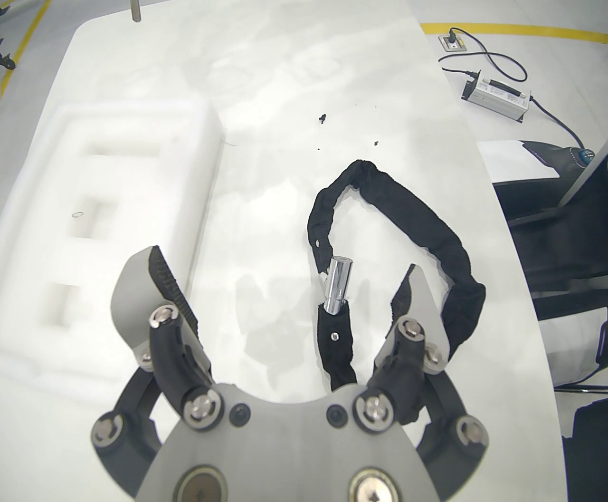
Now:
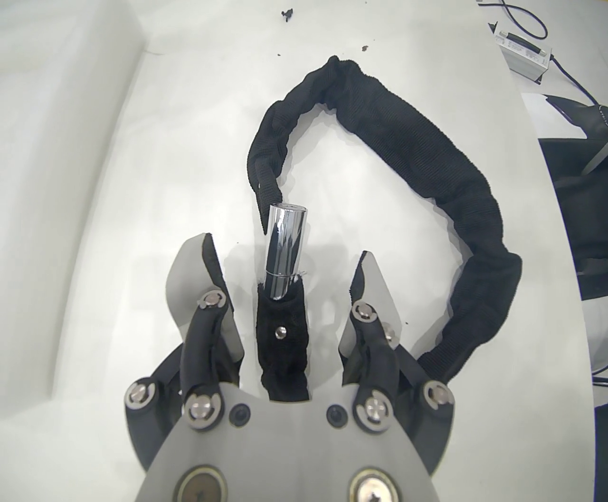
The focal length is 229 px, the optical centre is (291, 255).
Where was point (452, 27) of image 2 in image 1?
[437, 123]
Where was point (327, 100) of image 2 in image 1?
[354, 184]
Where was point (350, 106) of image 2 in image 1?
[370, 189]
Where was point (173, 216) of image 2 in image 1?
[255, 260]
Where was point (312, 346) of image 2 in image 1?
[353, 346]
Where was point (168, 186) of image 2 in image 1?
[250, 240]
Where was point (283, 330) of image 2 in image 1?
[336, 334]
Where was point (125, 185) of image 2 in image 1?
[219, 239]
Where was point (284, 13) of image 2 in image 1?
[320, 118]
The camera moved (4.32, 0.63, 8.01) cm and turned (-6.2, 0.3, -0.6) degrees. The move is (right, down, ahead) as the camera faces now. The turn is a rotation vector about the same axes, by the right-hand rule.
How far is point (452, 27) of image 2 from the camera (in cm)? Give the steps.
In image 1: (437, 123)
Lens distortion: too large to triangulate
Depth by eye ≈ 18.1 cm
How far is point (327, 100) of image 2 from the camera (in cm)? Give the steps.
In image 1: (354, 184)
Lens distortion: small
With the camera's turn undone = (354, 184) rotated by (6.2, -0.3, 0.6) degrees = (356, 157)
Disparity in y = 157 - 100 = 57 px
Pixels from centre = 157 - 255 = -98 px
Depth = (focal length * move down - pixels from centre * move ahead) / disparity = (229 * 0.63 - (-98) * 8.01) / 57 = (144.27 - (-784.98)) / 57 = 929.25 / 57 = 16.3 cm
